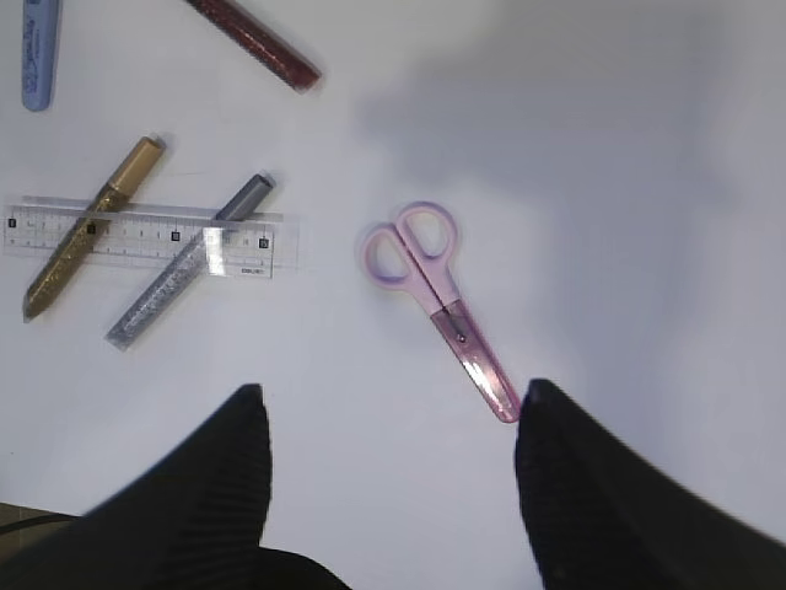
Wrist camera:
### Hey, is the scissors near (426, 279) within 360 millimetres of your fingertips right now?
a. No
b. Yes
b. Yes

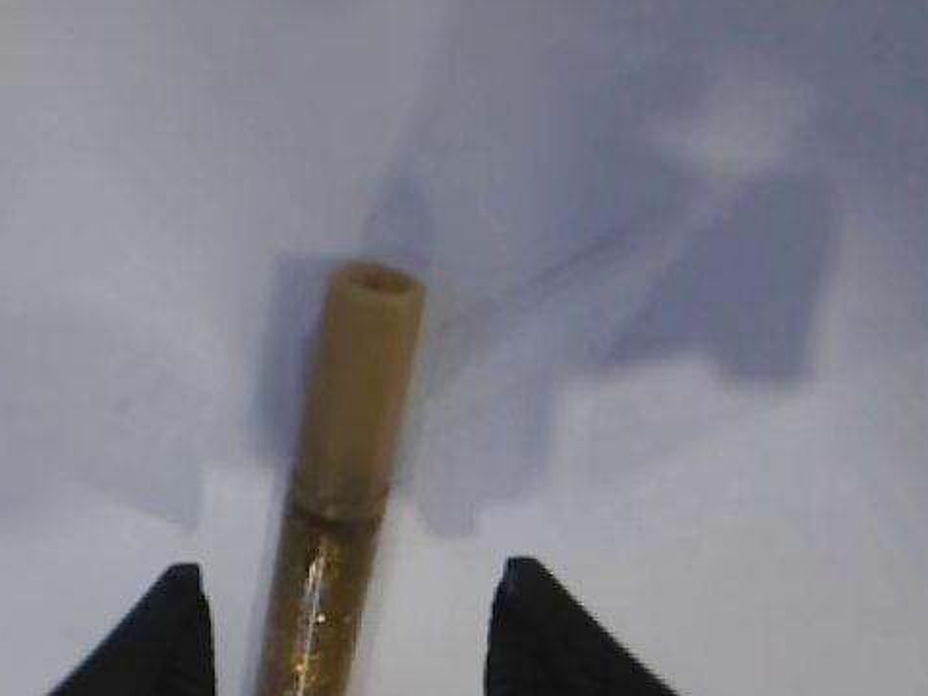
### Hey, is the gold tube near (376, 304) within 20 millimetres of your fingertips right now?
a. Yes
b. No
b. No

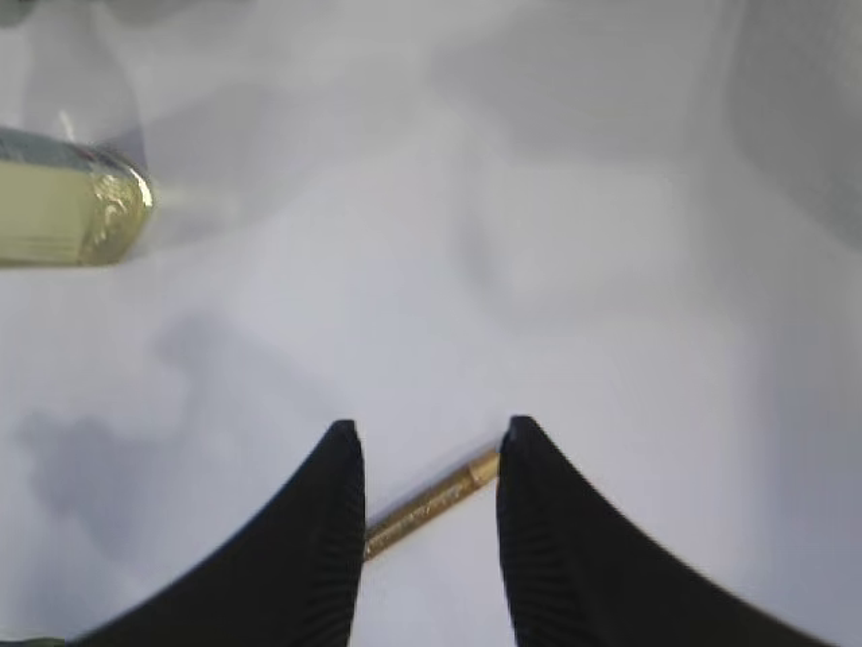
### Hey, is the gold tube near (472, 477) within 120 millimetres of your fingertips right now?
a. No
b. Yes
a. No

